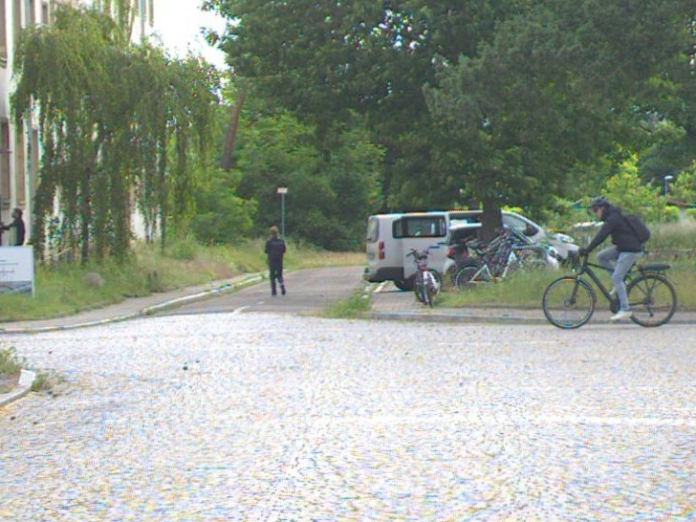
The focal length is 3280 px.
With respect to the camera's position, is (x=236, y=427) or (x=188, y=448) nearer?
(x=188, y=448)

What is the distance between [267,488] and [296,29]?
167ft

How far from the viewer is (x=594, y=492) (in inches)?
726

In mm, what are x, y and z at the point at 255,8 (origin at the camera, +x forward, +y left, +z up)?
(71577, 2011, 5473)

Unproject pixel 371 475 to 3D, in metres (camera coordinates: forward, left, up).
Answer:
(19.63, -0.14, -1.27)

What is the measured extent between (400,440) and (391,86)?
4639cm

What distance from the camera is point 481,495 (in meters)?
18.1

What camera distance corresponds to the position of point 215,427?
82.0ft

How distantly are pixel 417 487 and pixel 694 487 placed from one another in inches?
62.9

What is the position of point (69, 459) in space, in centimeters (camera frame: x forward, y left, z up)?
(2193, 185, -131)

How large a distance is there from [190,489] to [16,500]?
3.27 ft

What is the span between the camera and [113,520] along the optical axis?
56.9 feet

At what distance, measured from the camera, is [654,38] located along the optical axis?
175 feet

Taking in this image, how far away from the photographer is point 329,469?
2030cm

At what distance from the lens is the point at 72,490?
1928 cm

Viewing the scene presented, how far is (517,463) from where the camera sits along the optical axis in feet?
67.0

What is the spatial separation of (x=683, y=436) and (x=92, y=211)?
57694mm

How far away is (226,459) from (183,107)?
193ft

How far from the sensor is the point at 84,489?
1933 cm
